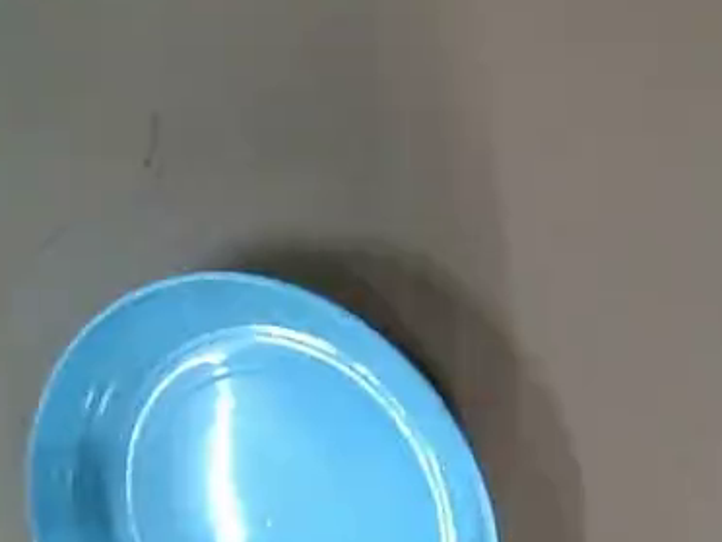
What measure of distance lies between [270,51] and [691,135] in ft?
0.48

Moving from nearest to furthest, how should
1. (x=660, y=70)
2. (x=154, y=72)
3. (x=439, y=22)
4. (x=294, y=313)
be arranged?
1. (x=660, y=70)
2. (x=439, y=22)
3. (x=294, y=313)
4. (x=154, y=72)

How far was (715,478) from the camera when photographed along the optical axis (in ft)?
0.73

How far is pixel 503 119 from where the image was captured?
242mm

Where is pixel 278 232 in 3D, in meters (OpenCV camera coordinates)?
(-0.030, -0.014, 0.280)

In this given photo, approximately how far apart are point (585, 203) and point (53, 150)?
0.21m

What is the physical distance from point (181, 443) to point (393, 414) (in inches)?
3.71

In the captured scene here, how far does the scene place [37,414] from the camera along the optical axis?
0.31 m

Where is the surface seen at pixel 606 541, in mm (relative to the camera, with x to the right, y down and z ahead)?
(81, 90, 239)

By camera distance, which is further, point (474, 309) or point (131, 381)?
point (131, 381)

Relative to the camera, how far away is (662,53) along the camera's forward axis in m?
0.22

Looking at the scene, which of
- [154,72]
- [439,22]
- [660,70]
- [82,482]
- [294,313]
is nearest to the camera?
[660,70]

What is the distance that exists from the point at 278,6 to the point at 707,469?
8.31 inches

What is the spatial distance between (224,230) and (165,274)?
0.03m

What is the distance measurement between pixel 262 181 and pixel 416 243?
6.3cm

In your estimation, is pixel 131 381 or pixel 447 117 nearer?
pixel 447 117

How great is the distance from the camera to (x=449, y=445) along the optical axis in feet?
0.82

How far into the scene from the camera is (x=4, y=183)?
13.06 inches

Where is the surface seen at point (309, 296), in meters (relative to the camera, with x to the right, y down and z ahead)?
(-0.017, 0.009, 0.256)

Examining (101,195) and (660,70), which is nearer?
(660,70)

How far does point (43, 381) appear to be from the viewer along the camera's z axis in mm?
335

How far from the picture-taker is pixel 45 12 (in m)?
0.31

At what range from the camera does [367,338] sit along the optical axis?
0.26 metres
